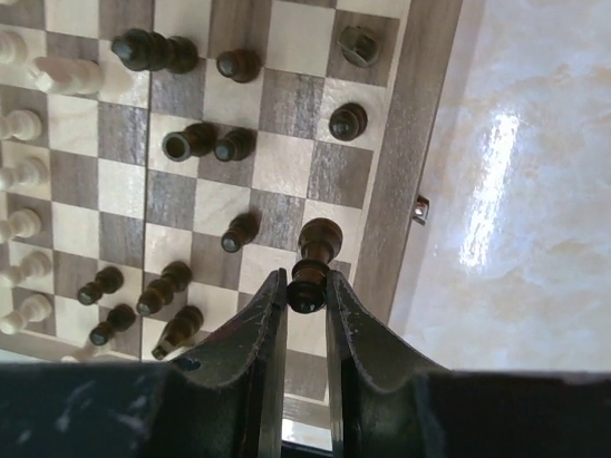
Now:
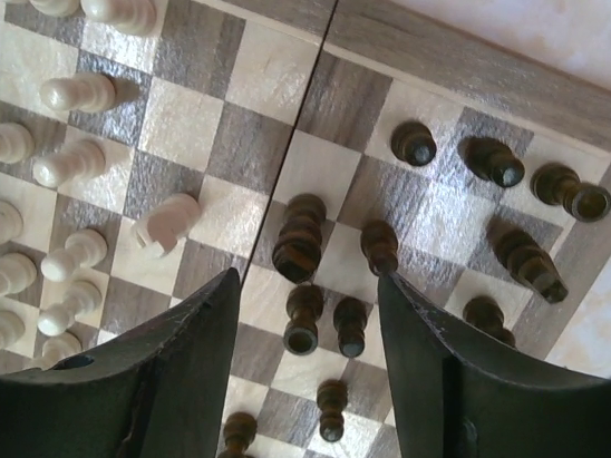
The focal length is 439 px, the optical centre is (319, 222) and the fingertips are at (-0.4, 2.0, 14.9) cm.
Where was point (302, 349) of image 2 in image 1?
[179, 154]
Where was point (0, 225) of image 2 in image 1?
out of view
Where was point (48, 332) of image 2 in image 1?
out of view
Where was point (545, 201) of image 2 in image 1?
out of view
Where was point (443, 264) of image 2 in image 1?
[306, 79]
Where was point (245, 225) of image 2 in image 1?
[139, 78]
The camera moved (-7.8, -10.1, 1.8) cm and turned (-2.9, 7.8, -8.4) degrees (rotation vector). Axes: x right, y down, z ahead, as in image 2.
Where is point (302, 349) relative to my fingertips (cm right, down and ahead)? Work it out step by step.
Same point in image 1: (179, 154)
Lens distortion: small
With the camera's turn undone = (179, 154) rotated by (2.9, -7.8, 8.4) degrees = (122, 101)
Disparity in y = 101 − 349 = -248 px
Pixels from centre = 101 − 222 = -121 px
Depth = (focal length × move down − pixels from centre × move ahead) / disparity = (439 × (-10.1) − (-121) × 1.8) / (-248) = (-4433.9 − (-217.8)) / (-248) = -4216.1 / (-248) = 17.0 cm
Right of the camera = (x − centre x) × depth / focal length = (302 − 319) × 17.0 / 439 = -0.7 cm
Down from the camera = (y − centre y) × depth / focal length = (349 − 222) × 17.0 / 439 = 4.9 cm
From the fingertips = (right, down, depth) − fingertips = (-0.7, 4.9, 17.0) − (-0.4, 2.0, 14.9) = (-0.3, 2.9, 2.1) cm
Between the fingers? no
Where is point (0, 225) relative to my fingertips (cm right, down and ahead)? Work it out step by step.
Same point in image 1: out of view, so can't triangulate
Depth ≈ 18.2 cm
Right of the camera ≈ -13.5 cm
Down from the camera ≈ 0.2 cm
From the fingertips = (right, down, depth) − fingertips = (-13.5, 0.2, 18.2) − (-0.4, 2.0, 14.9) = (-13.1, -1.8, 3.3) cm
Between the fingers? no
